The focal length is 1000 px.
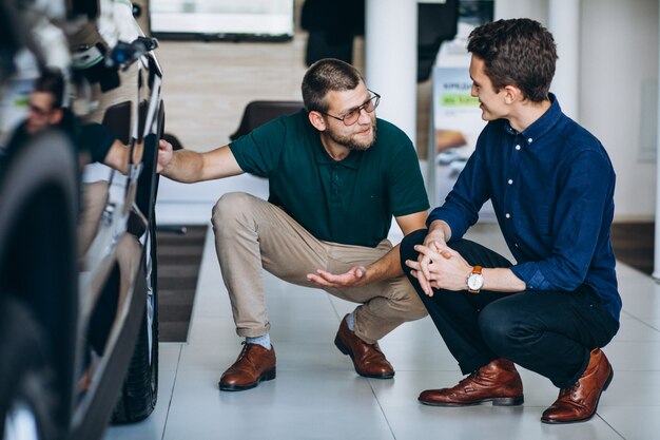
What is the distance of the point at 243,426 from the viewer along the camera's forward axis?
2.48 m

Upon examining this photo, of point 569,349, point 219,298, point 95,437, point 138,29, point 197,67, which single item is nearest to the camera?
point 95,437

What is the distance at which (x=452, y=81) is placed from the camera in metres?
6.82

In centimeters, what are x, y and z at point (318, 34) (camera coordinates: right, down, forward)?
(-8, -138, 743)

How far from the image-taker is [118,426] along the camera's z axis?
2.46 meters

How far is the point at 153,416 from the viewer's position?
8.32 ft

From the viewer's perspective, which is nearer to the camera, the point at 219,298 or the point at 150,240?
the point at 150,240

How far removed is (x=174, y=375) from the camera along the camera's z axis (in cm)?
296

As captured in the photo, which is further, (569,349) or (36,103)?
(569,349)

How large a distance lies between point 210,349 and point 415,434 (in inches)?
41.1

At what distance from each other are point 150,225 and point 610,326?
117cm

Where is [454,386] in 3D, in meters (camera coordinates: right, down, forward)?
(0.34, 0.45, 2.68)

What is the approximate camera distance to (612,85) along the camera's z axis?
711cm

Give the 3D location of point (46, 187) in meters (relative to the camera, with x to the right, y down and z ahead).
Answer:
(-0.31, -0.04, 1.08)

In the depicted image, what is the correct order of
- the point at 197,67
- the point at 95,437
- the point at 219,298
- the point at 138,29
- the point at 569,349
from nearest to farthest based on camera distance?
1. the point at 95,437
2. the point at 138,29
3. the point at 569,349
4. the point at 219,298
5. the point at 197,67

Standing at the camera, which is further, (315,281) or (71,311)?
(315,281)

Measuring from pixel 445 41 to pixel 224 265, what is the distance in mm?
4785

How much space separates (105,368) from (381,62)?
4.98m

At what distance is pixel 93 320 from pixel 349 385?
5.20 ft

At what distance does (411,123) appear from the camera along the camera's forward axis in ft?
21.0

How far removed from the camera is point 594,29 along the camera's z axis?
7066 millimetres

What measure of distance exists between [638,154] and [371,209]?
4614 mm

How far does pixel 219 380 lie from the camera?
2879 mm
